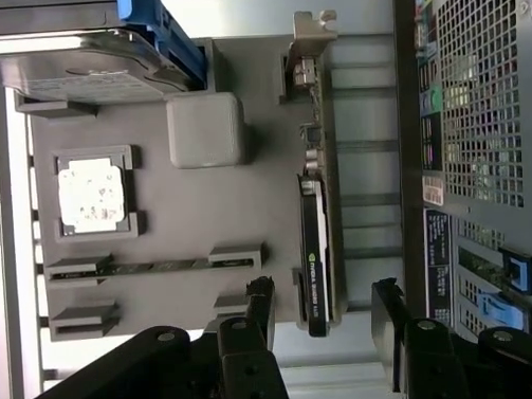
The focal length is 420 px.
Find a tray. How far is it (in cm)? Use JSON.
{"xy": [176, 225], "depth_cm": 30.2}
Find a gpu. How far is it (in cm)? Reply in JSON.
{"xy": [314, 236], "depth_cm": 22.9}
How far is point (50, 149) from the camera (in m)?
0.29
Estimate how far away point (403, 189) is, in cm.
29.2
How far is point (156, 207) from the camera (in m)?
0.30
